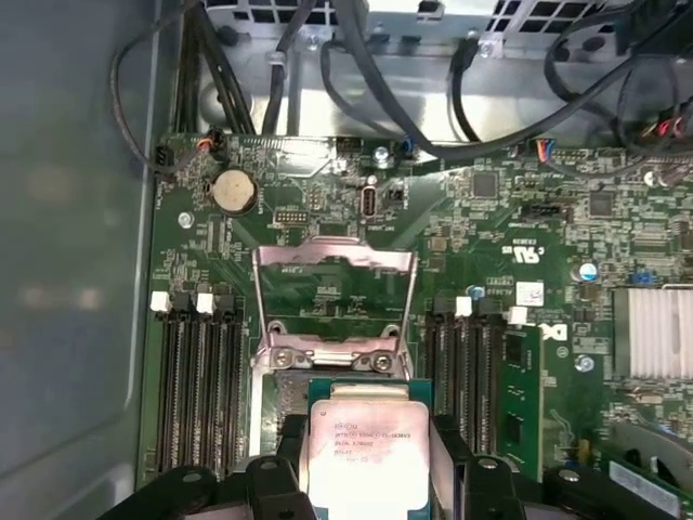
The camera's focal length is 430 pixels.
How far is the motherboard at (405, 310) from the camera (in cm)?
19.6
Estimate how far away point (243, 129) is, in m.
0.225
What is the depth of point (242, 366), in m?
0.202
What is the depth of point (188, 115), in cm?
22.8
